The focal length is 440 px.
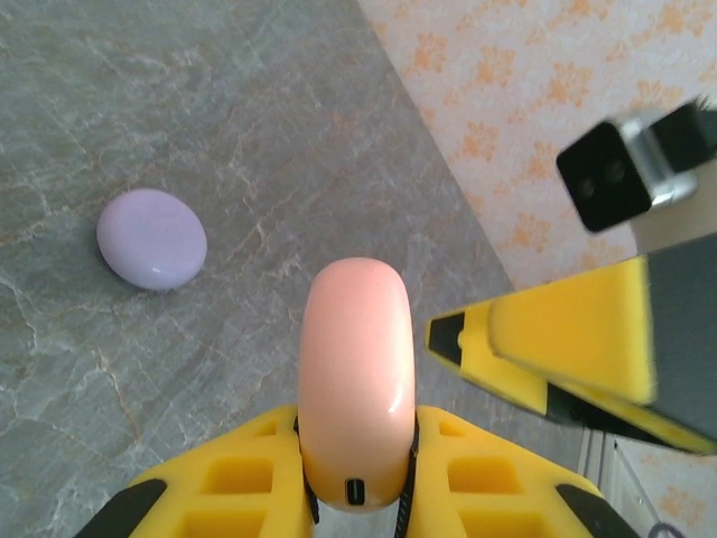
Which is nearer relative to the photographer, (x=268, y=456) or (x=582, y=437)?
(x=268, y=456)

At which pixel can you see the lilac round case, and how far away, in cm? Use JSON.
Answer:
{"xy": [151, 238], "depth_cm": 19.7}

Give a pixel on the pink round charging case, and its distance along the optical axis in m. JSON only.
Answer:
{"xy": [356, 376], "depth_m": 0.068}

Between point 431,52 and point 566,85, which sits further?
point 431,52

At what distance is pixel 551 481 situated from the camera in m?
0.062

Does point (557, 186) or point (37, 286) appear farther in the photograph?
point (557, 186)

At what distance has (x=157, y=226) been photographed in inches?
7.94

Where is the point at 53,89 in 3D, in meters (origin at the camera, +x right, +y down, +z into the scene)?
(-0.146, -0.088, 0.213)

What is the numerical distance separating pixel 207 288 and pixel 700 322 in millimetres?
205

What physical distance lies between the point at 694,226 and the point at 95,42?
1.007 ft

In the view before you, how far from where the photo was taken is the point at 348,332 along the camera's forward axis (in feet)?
0.233

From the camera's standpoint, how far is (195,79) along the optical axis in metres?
0.289

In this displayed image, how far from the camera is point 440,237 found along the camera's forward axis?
466 mm

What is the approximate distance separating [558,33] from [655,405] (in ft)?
1.813

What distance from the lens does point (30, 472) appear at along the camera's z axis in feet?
0.494

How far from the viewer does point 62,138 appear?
0.677 ft

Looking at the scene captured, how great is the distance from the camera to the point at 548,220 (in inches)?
22.95

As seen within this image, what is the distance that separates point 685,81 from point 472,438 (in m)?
0.574

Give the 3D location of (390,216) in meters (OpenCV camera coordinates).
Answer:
(0.034, -0.049, 0.405)
